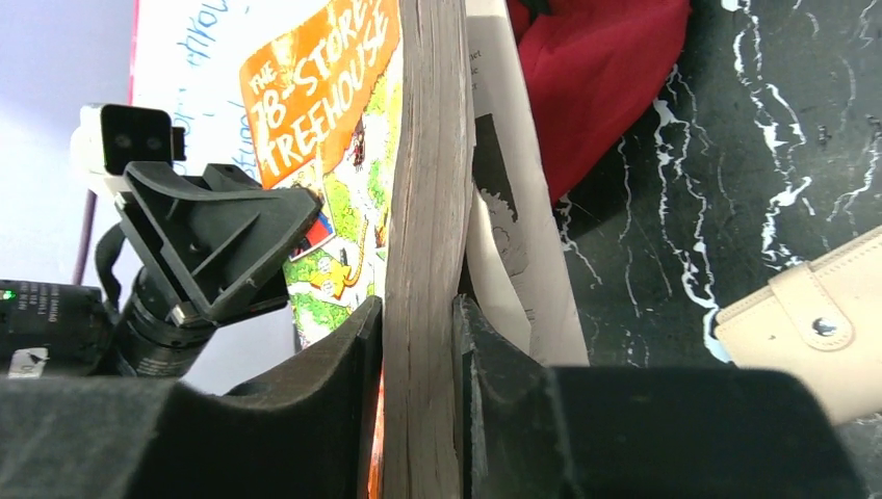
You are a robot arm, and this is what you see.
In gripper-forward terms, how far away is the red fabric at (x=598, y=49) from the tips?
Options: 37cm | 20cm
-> 20cm
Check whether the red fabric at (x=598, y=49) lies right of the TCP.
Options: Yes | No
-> Yes
